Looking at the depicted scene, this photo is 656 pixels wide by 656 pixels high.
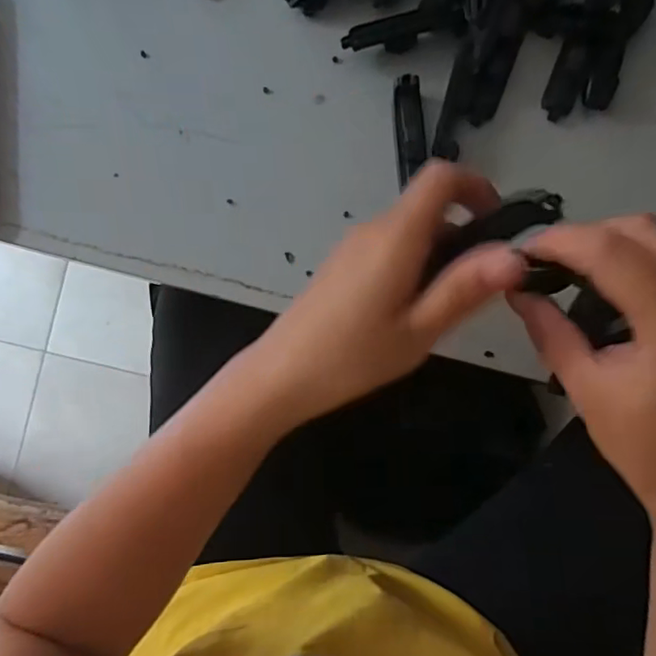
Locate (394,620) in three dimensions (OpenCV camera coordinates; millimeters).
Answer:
(44, 195, 385)

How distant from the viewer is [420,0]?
0.373 m

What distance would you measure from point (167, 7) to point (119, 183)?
0.117 metres

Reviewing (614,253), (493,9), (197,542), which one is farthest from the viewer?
(493,9)

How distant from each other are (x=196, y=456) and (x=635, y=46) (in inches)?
13.51

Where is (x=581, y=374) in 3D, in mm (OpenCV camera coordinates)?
(102, 19, 239)

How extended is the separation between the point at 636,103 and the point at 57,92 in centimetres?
36.0

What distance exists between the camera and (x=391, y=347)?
0.237 meters

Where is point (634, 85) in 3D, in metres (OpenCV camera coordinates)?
(0.181, -0.143, 0.361)

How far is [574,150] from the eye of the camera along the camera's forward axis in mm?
364

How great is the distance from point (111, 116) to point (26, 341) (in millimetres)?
691

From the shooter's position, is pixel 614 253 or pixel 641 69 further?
pixel 641 69

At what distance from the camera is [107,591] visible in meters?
0.263

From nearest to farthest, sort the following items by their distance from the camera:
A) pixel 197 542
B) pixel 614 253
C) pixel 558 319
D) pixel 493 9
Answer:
pixel 614 253, pixel 558 319, pixel 197 542, pixel 493 9

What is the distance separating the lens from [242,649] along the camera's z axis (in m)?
0.329

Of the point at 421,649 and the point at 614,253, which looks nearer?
the point at 614,253

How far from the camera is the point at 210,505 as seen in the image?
0.278 meters

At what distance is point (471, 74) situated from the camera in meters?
0.350

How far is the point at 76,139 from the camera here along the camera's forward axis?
382mm

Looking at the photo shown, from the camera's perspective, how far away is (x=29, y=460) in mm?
941

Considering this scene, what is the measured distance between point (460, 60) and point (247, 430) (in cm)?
25.2

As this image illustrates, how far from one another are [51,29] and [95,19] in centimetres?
2.9

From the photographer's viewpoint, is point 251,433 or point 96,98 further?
point 96,98
